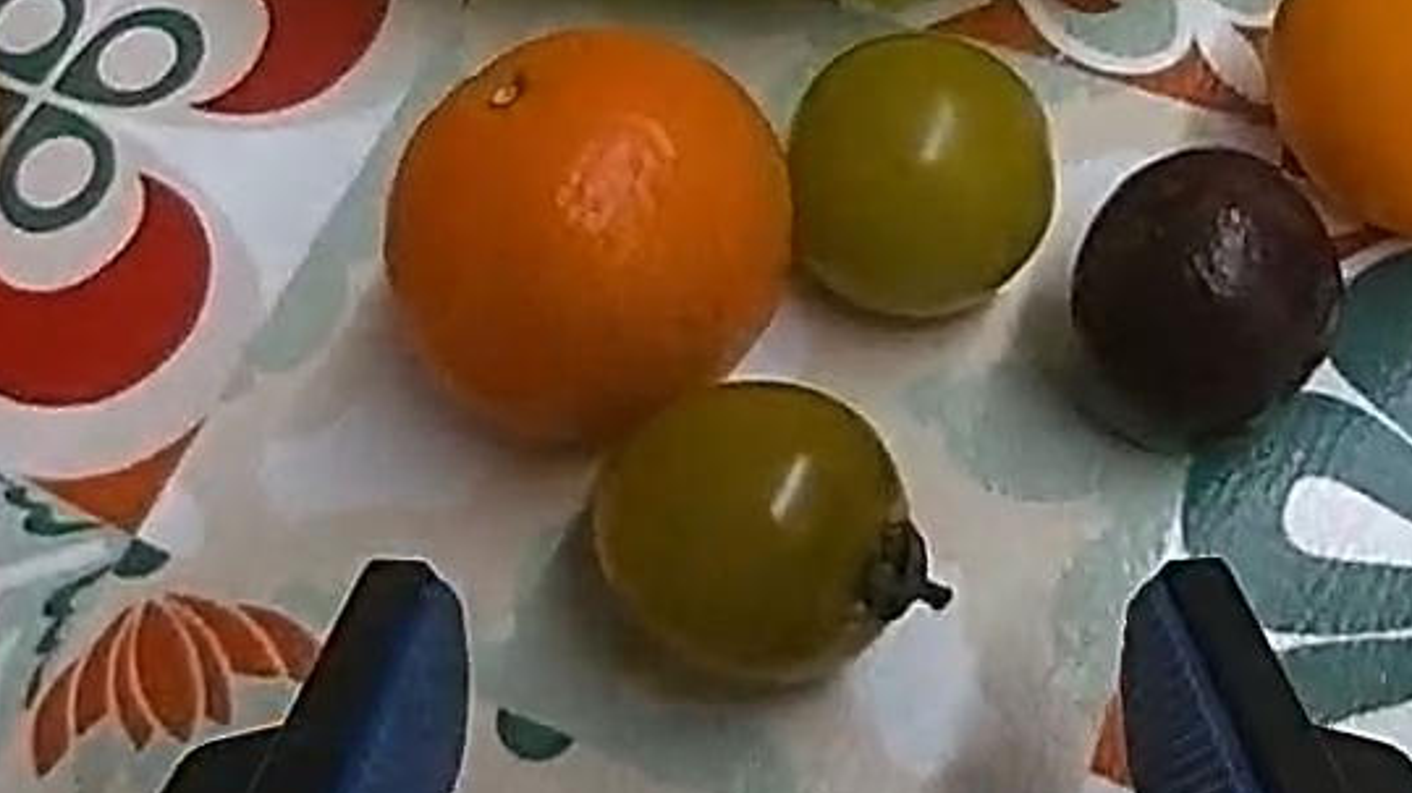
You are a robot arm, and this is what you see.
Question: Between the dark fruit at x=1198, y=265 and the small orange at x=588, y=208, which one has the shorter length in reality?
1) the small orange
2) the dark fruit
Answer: 2

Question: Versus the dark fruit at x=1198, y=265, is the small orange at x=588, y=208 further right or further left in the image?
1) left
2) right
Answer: 1

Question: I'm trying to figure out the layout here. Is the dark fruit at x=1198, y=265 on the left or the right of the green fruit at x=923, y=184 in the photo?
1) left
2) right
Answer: 2

